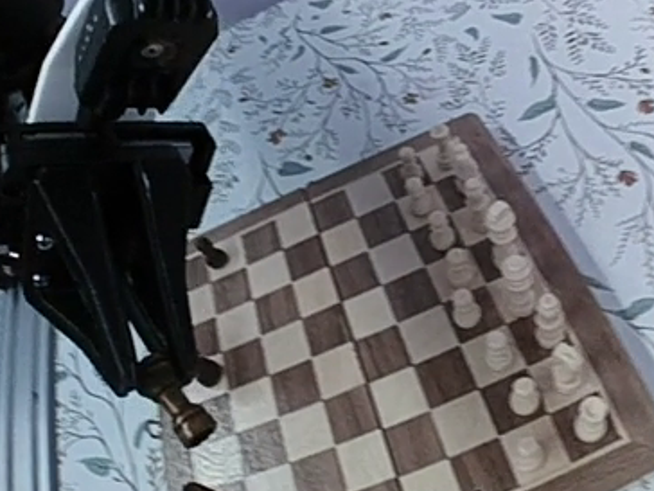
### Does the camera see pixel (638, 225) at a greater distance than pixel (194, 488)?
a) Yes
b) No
a) Yes

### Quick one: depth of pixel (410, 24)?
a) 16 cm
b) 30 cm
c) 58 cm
c) 58 cm

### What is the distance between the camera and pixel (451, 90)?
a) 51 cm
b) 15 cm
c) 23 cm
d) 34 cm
a) 51 cm

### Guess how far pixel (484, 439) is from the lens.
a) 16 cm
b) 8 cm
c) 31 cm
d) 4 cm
c) 31 cm

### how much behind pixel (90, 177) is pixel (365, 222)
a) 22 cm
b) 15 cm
a) 22 cm

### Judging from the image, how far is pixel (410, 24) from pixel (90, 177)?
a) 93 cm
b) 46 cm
b) 46 cm

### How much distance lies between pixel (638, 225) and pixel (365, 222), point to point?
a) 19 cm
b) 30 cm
a) 19 cm

